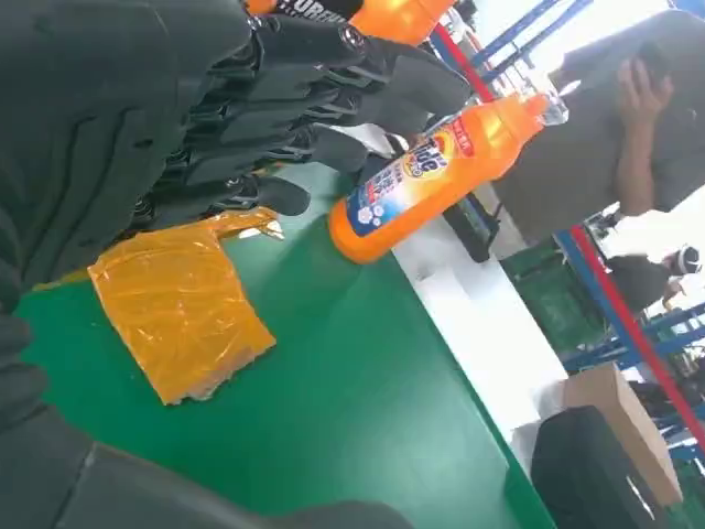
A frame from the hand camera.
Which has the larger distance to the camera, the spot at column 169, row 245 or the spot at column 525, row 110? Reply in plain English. As for the spot at column 169, row 245 and the spot at column 525, row 110, the farther away is the spot at column 525, row 110.
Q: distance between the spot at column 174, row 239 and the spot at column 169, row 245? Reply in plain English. From the spot at column 174, row 239 to the spot at column 169, row 245 it is 0.8 centimetres.
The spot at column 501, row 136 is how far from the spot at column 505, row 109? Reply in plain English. The spot at column 505, row 109 and the spot at column 501, row 136 are 3.0 centimetres apart.
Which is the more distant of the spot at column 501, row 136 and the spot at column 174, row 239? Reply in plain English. Looking at the spot at column 501, row 136 and the spot at column 174, row 239, the one further back is the spot at column 501, row 136.
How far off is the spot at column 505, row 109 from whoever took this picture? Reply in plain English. The camera is separated from the spot at column 505, row 109 by 50.8 centimetres.
